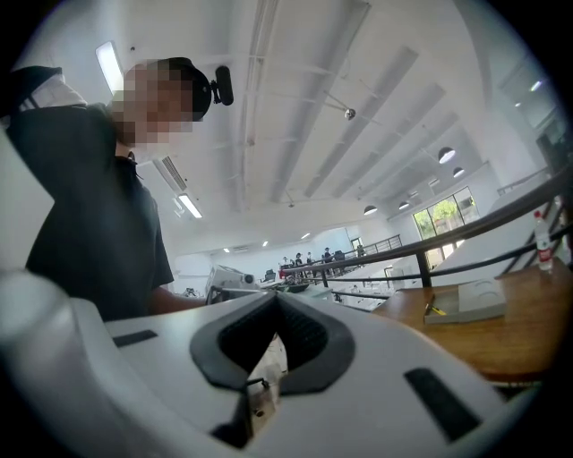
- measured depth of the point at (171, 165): 1.6 meters
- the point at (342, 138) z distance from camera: 3.0 meters
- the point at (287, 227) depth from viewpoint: 5.2 meters
